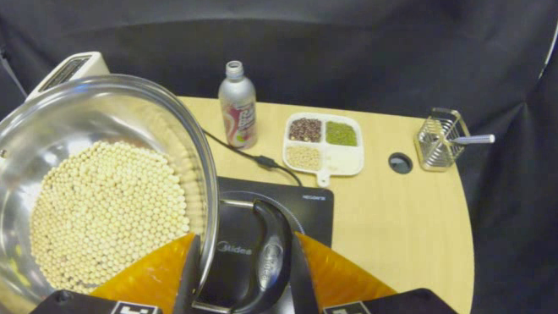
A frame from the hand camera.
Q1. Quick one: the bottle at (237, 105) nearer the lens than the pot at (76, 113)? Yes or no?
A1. No.

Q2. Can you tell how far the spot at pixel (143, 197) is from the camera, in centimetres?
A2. 19.6 cm.

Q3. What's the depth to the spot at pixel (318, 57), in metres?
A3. 0.611 m.

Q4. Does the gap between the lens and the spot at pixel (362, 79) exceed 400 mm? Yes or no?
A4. Yes.

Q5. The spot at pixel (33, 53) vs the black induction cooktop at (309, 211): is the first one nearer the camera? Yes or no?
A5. No.

